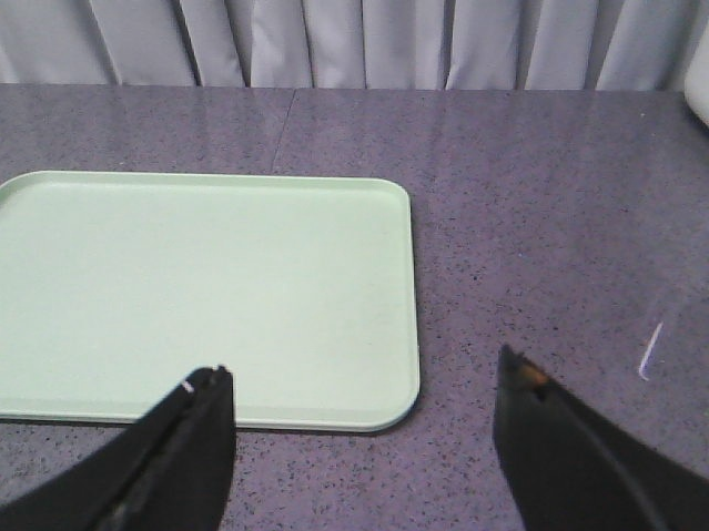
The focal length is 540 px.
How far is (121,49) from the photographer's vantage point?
0.679 meters

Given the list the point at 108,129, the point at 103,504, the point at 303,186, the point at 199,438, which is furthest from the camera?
the point at 108,129

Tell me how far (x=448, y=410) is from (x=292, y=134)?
376 mm

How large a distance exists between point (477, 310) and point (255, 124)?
1.177 feet

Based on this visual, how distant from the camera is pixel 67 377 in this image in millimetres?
351

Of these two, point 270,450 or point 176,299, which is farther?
point 176,299

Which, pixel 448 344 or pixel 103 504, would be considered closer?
pixel 103 504

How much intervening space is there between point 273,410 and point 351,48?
1.595 feet

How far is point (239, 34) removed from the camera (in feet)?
2.222

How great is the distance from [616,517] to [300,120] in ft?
1.975

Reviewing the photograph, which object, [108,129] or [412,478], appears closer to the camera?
[412,478]

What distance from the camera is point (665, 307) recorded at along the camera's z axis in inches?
15.66

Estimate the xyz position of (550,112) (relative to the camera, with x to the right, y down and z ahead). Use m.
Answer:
(0.228, -0.178, 0.637)

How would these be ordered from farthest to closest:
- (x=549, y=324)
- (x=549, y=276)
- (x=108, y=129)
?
1. (x=108, y=129)
2. (x=549, y=276)
3. (x=549, y=324)

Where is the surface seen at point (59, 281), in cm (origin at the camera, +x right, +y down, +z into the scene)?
(-22.5, 1.2, 42.0)

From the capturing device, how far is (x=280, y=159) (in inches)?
22.12

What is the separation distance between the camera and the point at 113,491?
7.1 cm

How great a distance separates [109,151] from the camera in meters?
0.574

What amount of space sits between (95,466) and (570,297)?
0.383 m

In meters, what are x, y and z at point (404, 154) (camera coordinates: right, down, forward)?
(0.052, -0.115, 0.566)

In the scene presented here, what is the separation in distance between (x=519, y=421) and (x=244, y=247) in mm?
370

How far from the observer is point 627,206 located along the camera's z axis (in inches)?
19.39

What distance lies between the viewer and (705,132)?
59.6cm
